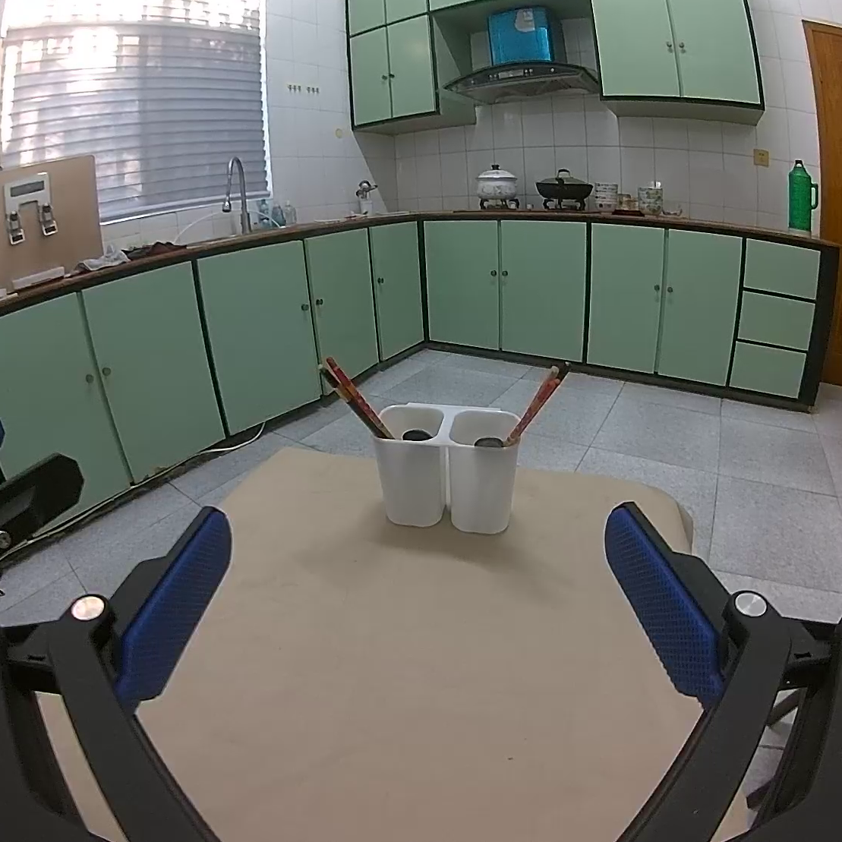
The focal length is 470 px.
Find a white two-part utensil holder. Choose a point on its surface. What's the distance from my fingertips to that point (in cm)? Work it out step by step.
Where the fingertips would meet: pixel (421, 502), depth ≈ 12.9 cm
White two-part utensil holder: pixel (440, 472), depth ≈ 47.6 cm
Forward = object depth − fingertip depth = 47.6 − 12.9 = 34.7 cm
Right of the fingertips ≈ 2.2 cm
Down from the fingertips ≈ 6.5 cm
Total distance = √(forward² + right² + down²) = √(34.7² + 2.2² + 6.5²) = 35.4 cm
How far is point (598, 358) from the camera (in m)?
2.16
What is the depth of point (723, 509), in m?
1.14
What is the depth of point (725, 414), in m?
1.68
